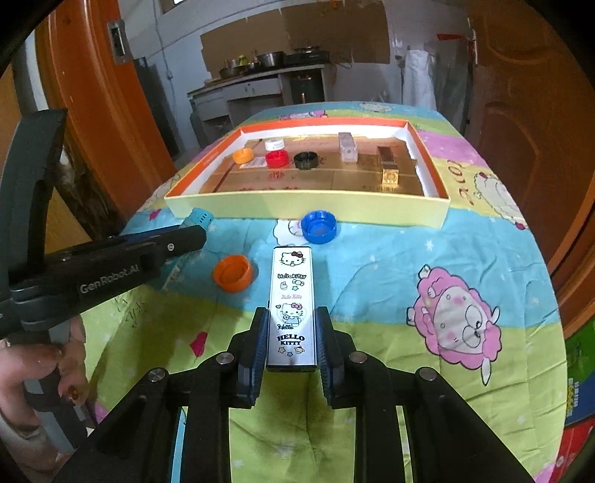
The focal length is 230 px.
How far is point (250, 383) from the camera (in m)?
0.065
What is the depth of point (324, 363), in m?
0.075
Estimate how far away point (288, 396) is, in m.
0.116
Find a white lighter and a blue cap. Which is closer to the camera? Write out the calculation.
White lighter: pixel (292, 333), depth ≈ 11.2 cm
Blue cap: pixel (319, 225), depth ≈ 19.4 cm
Comparison: 11.2 < 19.4
Answer: white lighter
